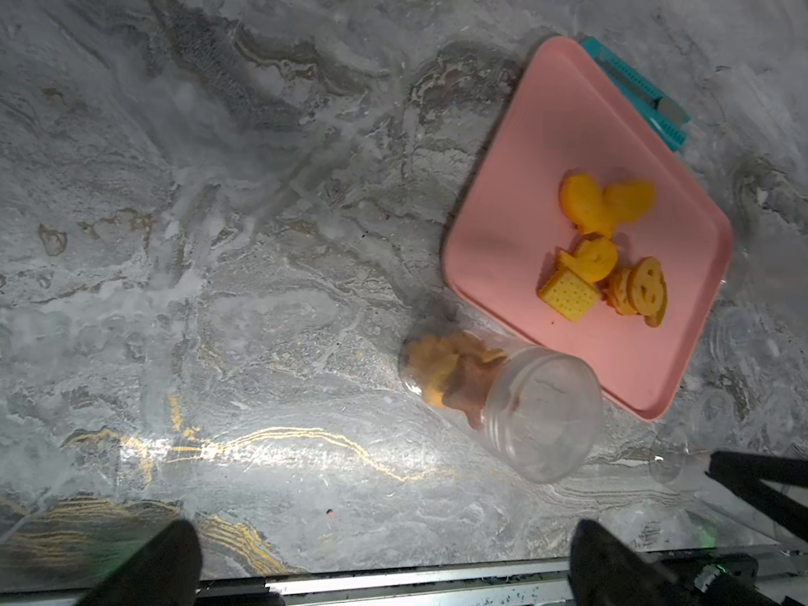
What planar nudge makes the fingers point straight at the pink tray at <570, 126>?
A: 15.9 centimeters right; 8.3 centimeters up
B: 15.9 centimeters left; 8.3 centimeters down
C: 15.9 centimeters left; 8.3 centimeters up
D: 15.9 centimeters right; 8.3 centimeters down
A
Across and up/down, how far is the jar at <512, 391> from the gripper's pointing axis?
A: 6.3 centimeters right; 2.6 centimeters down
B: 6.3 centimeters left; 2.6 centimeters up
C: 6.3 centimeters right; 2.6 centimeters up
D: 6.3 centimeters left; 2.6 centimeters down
A
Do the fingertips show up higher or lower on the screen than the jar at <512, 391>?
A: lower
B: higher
A
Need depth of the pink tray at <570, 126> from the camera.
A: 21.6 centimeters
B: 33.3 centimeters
B
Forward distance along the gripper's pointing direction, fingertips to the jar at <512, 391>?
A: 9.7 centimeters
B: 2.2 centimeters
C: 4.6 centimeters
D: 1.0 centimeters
A
